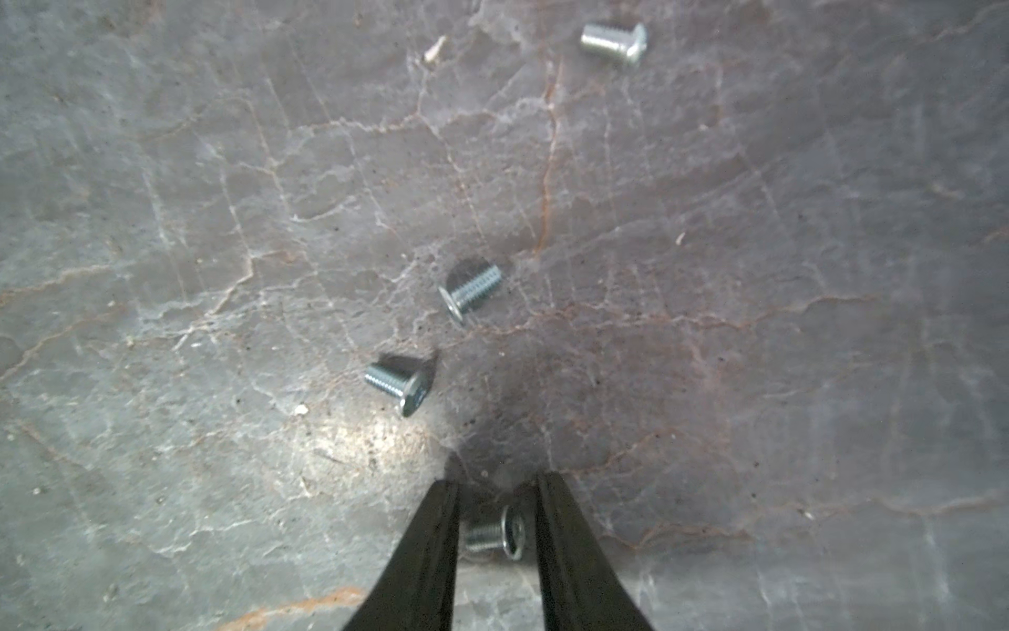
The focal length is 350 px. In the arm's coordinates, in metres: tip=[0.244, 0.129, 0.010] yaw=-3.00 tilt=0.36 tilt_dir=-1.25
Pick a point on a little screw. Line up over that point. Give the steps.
Little screw: pixel (502, 533)
Where the gripper would land: (500, 496)
Gap right in the picture ≈ 0.001 m
Gap up in the picture ≈ -0.008 m
Picture right, in the arm's axes = (cos(yaw), sin(yaw)) = (cos(-3.00), sin(-3.00)) = (-0.990, -0.141)
Picture up, in the arm's axes = (-sin(yaw), cos(yaw)) = (0.141, -0.990)
Move = gap right × picture right + gap up × picture up = 0.001 × (-0.990, -0.141) + (-0.008) × (0.141, -0.990) = (-0.002, 0.008) m
New position = tip + move = (0.244, 0.129) + (-0.002, 0.008) = (0.242, 0.137) m
Length of the move = √((-0.002)² + 0.008²) = 0.008 m
Lined up before the move (within 0.02 m)? 0.008 < 0.02, so yes
